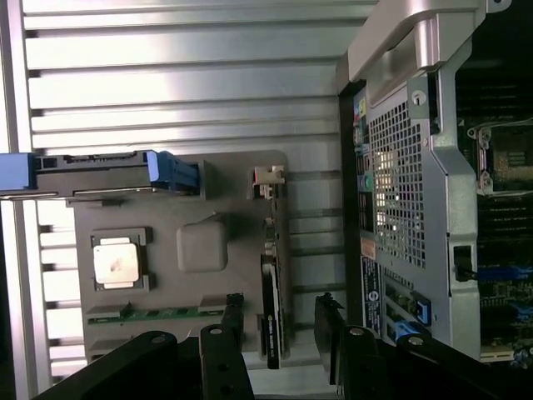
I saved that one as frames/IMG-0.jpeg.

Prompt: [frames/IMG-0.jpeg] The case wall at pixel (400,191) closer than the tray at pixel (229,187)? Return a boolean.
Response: True

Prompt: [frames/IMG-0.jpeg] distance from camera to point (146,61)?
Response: 33.7 centimetres or so.

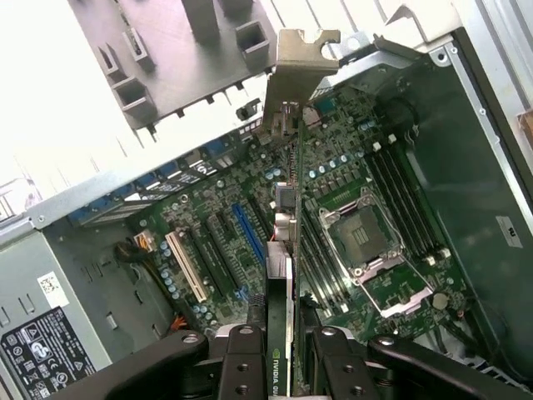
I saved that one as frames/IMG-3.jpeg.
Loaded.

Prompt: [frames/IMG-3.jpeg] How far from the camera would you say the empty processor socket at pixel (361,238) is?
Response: About 38.8 centimetres from the camera.

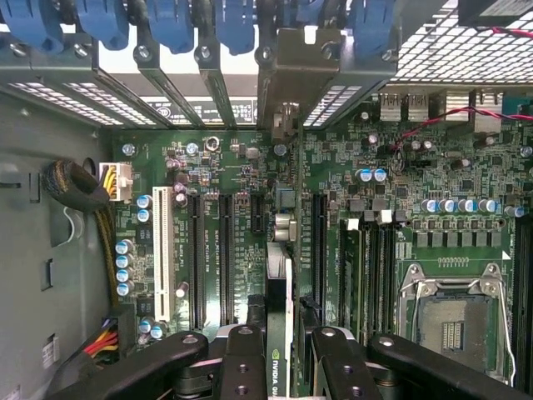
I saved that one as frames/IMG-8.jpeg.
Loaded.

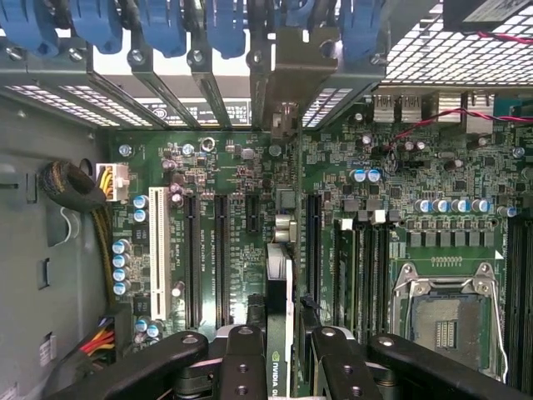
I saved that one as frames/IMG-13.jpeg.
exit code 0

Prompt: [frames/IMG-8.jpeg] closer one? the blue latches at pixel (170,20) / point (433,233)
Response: The blue latches at pixel (170,20) is nearer.

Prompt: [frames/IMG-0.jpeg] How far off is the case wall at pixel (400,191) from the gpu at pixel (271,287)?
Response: My estimate is 12.3 centimetres.

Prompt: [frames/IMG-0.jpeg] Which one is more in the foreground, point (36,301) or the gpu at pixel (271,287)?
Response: Going with the gpu at pixel (271,287).

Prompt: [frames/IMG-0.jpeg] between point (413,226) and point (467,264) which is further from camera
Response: Point (413,226), I'd say.

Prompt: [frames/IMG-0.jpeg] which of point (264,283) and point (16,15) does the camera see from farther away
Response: point (16,15)

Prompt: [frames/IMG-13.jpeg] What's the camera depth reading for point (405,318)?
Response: I'd say 20.9 centimetres.

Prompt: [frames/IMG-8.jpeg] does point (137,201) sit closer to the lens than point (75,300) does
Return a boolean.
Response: False

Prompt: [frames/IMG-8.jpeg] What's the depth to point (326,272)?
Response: It's about 22.2 centimetres away.

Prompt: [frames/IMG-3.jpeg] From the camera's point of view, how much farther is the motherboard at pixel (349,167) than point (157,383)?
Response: The motherboard at pixel (349,167) sits 30.2 centimetres further back.

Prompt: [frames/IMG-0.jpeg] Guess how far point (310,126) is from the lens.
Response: 34.3 centimetres, roughly.

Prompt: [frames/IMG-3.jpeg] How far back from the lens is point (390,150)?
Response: About 38.4 centimetres from the camera.

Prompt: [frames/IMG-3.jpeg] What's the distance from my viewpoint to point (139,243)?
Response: 35.5 centimetres, roughly.

